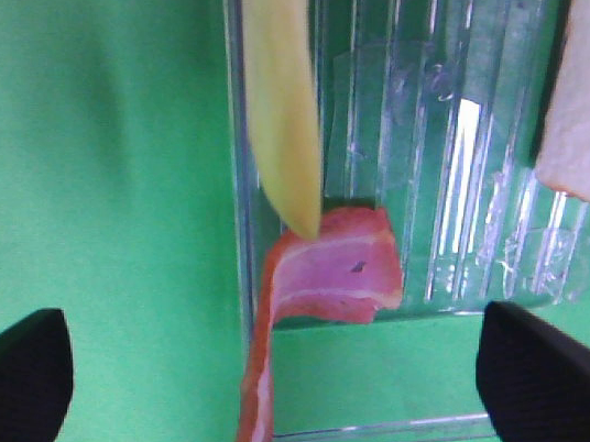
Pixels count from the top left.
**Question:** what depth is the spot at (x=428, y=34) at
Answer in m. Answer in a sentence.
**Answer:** The spot at (x=428, y=34) sits 0.164 m from the camera.

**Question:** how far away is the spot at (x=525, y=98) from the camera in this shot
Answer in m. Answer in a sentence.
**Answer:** The spot at (x=525, y=98) sits 0.178 m from the camera.

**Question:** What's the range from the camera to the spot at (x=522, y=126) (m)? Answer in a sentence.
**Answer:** Judging by eye, the spot at (x=522, y=126) is 0.183 m from the camera.

